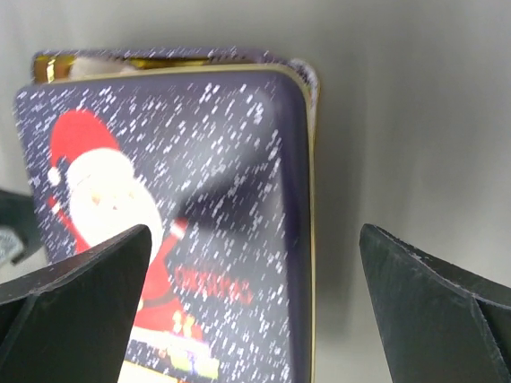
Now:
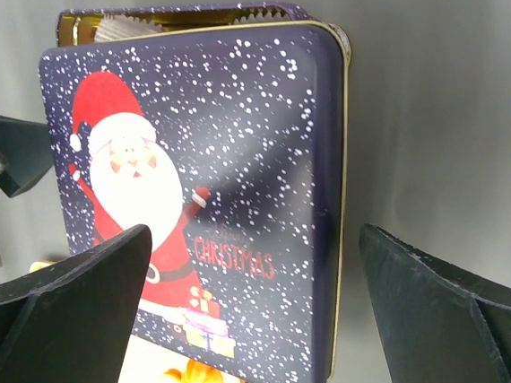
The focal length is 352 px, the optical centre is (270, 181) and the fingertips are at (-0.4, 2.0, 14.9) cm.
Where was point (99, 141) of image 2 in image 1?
[78, 175]
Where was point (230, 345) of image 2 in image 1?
[214, 367]
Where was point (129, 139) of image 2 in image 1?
[108, 174]
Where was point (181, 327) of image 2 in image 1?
[165, 352]
